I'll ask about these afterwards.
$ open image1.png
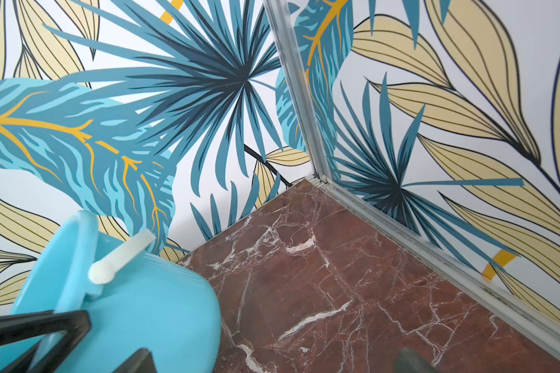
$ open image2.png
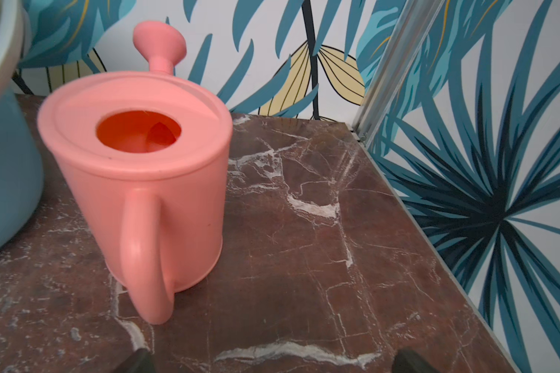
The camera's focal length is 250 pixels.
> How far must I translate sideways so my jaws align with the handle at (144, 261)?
Maybe 5.7 cm to the left.
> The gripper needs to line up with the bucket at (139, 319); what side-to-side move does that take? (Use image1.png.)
Just about 12.2 cm to the left.
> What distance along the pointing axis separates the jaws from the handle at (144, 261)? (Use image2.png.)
Around 2.6 cm to go.
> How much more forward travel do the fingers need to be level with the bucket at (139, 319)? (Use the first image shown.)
I'd say 10.1 cm.
